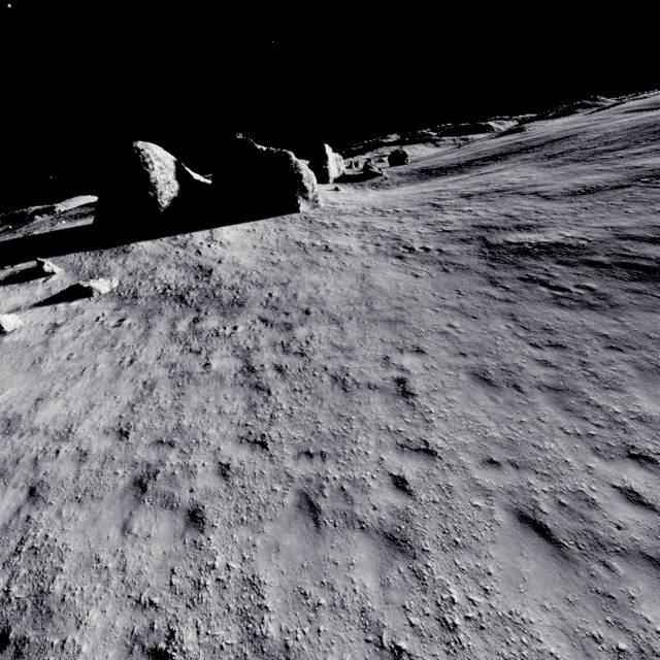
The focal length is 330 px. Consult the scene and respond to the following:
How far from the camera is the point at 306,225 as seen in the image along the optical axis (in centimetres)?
2853

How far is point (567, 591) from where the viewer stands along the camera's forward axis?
4.98 metres

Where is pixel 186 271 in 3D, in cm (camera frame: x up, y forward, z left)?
(369, 2091, 911)

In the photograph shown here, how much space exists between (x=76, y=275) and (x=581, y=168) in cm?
4179

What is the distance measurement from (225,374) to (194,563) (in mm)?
6022

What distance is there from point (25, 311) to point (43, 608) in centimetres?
1594

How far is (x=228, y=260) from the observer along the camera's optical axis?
72.8 ft

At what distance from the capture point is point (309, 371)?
11.0 m

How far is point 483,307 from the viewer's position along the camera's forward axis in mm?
12820

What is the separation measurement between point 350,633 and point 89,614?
4.42 m

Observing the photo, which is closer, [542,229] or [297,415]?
[297,415]

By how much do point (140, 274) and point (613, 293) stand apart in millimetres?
23765

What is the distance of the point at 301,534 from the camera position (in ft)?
20.7

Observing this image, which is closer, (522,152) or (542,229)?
(542,229)

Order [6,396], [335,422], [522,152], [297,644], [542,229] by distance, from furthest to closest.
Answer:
[522,152]
[542,229]
[6,396]
[335,422]
[297,644]

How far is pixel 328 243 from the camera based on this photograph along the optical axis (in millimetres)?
23250

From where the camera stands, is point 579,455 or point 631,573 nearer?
point 631,573

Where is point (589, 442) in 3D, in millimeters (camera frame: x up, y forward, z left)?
(-2418, 7066, -5554)

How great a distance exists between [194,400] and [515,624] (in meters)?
9.07

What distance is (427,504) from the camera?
647cm

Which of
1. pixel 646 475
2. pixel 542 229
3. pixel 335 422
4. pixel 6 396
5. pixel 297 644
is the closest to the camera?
pixel 297 644

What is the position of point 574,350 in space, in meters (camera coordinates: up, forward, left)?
(-0.59, 9.76, -7.24)

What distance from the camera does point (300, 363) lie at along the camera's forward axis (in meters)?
11.4
